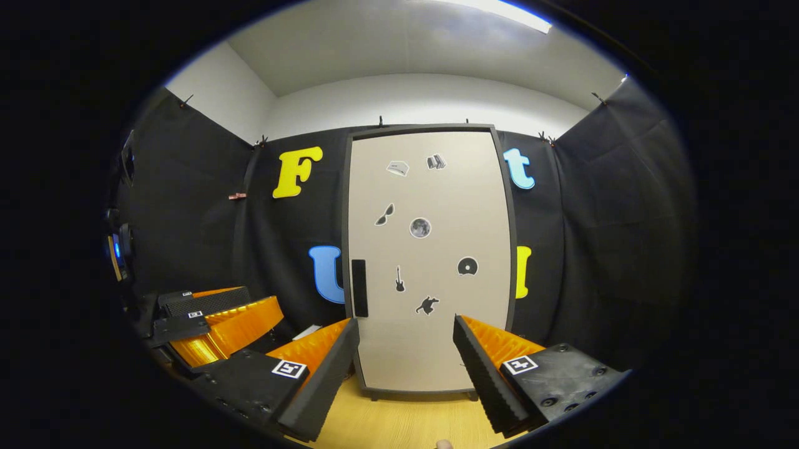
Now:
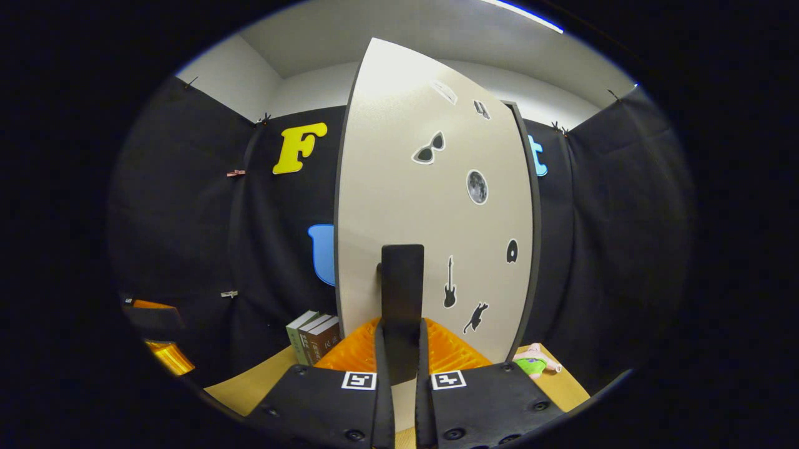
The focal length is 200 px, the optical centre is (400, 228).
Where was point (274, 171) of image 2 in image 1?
[274, 195]
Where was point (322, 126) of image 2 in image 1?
[317, 150]
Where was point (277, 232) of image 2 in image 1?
[280, 252]
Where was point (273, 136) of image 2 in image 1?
[271, 159]
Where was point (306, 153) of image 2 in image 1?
[303, 178]
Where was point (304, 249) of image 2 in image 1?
[306, 270]
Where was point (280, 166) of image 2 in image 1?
[279, 190]
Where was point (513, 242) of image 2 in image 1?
[473, 258]
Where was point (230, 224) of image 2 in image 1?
[235, 245]
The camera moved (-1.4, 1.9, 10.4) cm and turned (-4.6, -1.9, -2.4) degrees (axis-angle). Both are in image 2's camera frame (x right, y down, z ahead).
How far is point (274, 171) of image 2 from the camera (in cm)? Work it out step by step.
Same point in image 1: (274, 195)
Lens distortion: too large to triangulate
Depth by eye ≈ 79.6 cm
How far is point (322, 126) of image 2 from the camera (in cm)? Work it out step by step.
Same point in image 1: (317, 150)
Lens distortion: too large to triangulate
Depth by eye ≈ 80.0 cm
